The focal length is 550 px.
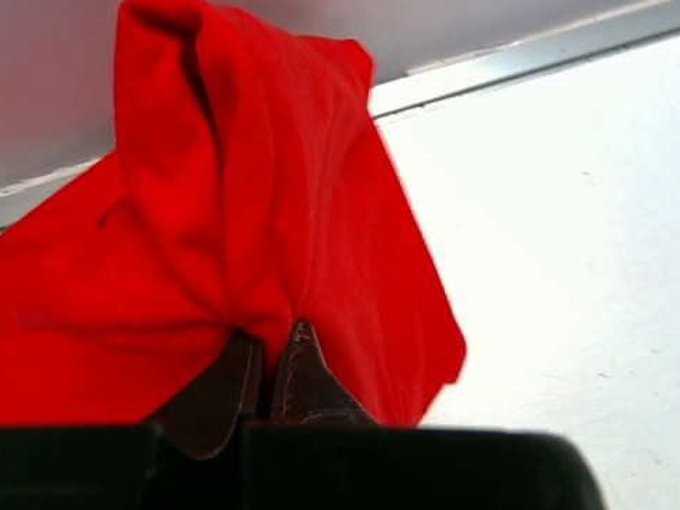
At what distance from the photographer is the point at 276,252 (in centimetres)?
13.5

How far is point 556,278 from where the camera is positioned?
0.367 meters

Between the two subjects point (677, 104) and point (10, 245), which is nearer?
point (10, 245)

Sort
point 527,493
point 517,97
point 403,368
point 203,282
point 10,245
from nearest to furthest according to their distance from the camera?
point 527,493 → point 203,282 → point 403,368 → point 10,245 → point 517,97

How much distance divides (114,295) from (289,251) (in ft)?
0.183

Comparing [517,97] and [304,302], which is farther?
[517,97]

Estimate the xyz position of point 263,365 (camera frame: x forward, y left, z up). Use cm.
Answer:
(10.9, 1.5, -2.2)

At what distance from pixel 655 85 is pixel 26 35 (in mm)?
387

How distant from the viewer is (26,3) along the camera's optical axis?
226 mm

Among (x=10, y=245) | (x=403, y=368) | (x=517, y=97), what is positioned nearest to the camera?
(x=403, y=368)

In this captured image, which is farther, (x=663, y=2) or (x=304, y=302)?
(x=663, y=2)

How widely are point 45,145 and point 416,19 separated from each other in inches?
9.66

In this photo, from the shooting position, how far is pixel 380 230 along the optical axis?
26.8cm

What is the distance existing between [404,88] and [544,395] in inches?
8.84

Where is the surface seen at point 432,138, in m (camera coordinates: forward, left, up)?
(0.382, -0.062, 0.078)

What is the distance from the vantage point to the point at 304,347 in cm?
11.9

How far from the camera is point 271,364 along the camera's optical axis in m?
0.111

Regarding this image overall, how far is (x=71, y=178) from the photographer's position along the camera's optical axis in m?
0.373

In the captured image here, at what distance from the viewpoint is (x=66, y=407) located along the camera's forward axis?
0.303 metres

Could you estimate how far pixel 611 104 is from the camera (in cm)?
38.9

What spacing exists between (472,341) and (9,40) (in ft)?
0.997

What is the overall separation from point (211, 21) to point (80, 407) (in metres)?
0.248

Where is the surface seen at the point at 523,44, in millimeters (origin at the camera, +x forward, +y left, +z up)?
(403, -129, 148)
